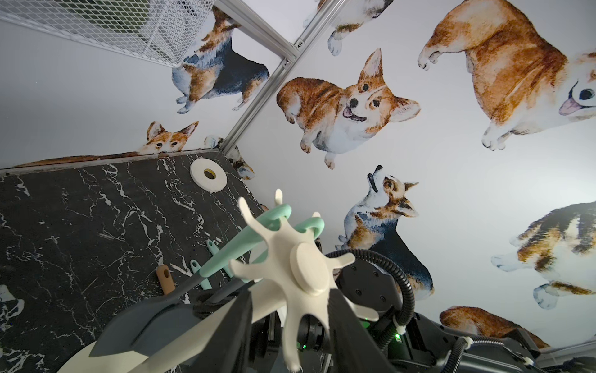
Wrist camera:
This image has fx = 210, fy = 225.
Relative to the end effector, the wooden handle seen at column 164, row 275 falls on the left.
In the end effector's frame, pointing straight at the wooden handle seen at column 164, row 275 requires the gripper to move down.
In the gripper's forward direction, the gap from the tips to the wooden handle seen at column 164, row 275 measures 24 cm.
